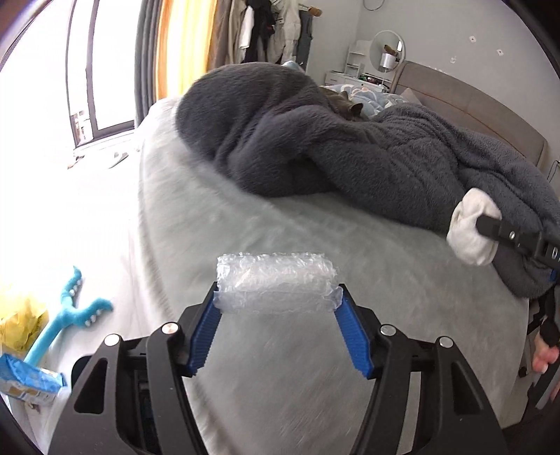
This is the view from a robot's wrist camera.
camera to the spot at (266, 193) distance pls 26.7 cm
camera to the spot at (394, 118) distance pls 39.0 cm
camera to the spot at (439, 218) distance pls 27.1 cm
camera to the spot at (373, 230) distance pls 26.2 cm
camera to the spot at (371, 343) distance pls 7.0 cm
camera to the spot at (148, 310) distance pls 16.4 cm
